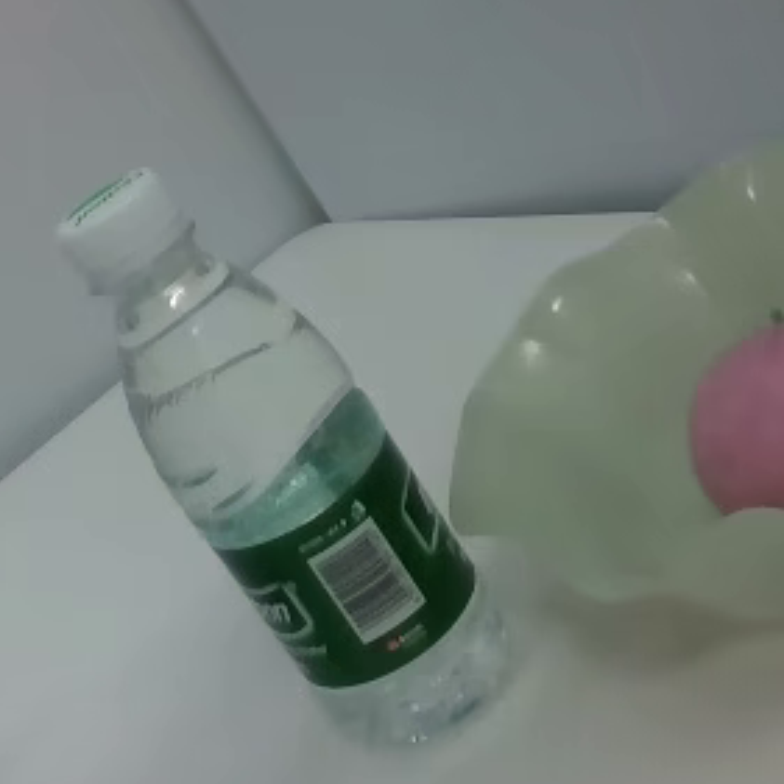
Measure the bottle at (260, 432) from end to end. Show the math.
True size ≈ 17.6 cm
Opposite edges: (101, 193), (452, 720)
Size in the image = √((452 - 101)² + (720 - 193)²) = 633 px
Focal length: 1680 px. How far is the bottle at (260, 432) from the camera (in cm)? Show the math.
Depth = focal length × true size / size in the image = 1680 × 17.6 / 633 = 46.7 cm
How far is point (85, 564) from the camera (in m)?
0.726
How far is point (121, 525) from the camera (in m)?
0.739
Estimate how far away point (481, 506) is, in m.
0.468
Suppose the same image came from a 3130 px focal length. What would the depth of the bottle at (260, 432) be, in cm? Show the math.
Depth = focal length × true size / size in the image = 3130 × 17.6 / 633 = 87.0 cm
